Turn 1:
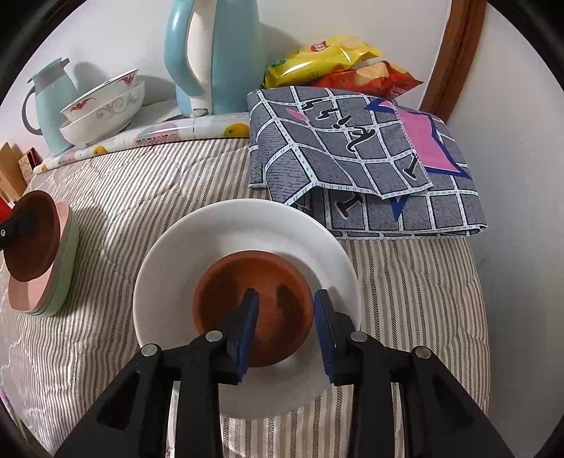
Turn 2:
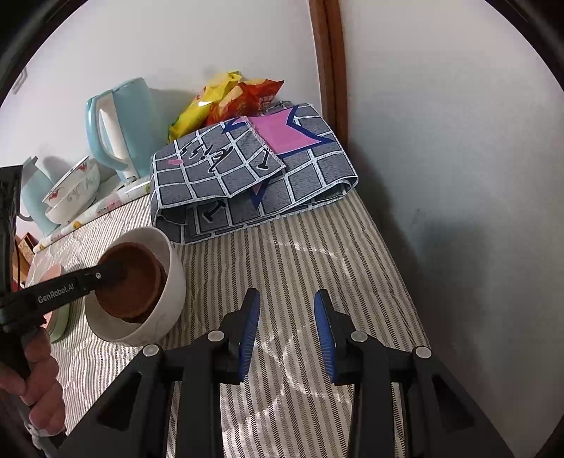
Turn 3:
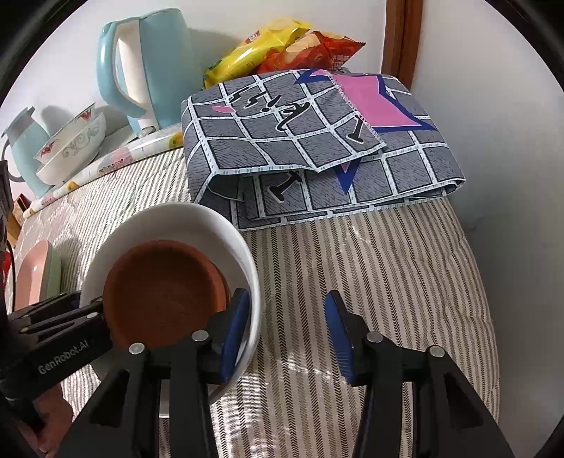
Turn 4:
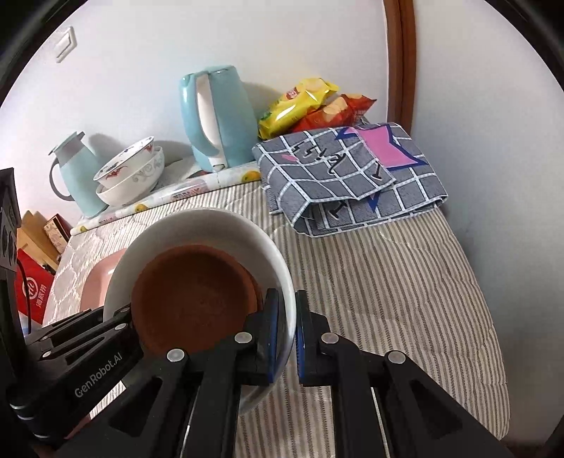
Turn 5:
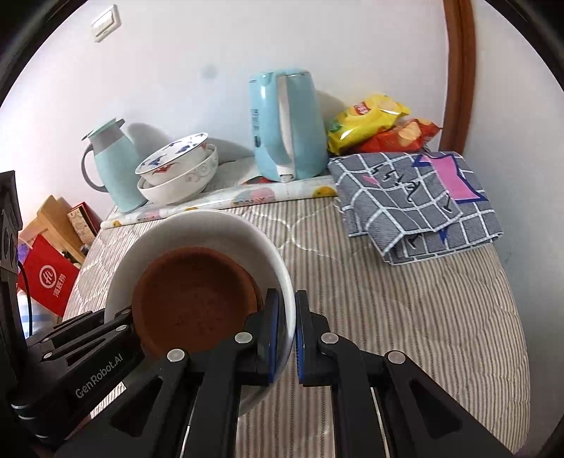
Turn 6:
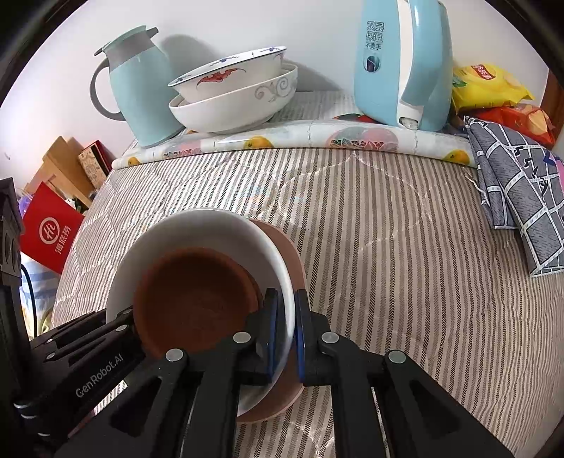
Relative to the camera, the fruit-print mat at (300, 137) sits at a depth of 22.8 cm.
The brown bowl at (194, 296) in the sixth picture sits 11.7 cm from the camera.
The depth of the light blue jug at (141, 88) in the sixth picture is 23.2 cm.
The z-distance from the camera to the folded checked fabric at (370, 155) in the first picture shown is 19.8 cm.
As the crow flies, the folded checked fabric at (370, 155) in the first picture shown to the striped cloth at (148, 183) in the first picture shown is 25.3 cm.
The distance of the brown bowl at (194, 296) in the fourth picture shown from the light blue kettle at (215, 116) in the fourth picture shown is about 32.2 cm.
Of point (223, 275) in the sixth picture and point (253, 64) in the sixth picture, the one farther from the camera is point (253, 64) in the sixth picture.
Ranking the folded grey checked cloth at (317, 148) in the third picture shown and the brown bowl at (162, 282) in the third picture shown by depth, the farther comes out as the folded grey checked cloth.
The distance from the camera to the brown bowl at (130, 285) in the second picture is 15.2 cm.
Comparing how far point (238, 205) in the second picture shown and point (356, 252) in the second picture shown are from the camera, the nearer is point (356, 252) in the second picture shown.
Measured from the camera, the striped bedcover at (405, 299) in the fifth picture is 23.3 cm away.
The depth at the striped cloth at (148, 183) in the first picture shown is 21.6 cm.
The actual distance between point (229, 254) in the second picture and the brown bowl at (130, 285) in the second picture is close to 11.0 cm.
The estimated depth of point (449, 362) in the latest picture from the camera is 11.4 cm.
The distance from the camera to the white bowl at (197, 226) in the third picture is 12.7 cm.
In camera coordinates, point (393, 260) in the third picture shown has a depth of 15.7 cm.
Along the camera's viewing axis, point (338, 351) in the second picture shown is 7.1 cm out.
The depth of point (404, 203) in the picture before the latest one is 27.5 cm.
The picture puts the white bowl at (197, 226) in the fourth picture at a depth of 13.2 cm.
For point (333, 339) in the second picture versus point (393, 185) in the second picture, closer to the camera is point (333, 339) in the second picture.
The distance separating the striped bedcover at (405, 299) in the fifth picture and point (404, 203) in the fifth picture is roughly 13.5 cm.
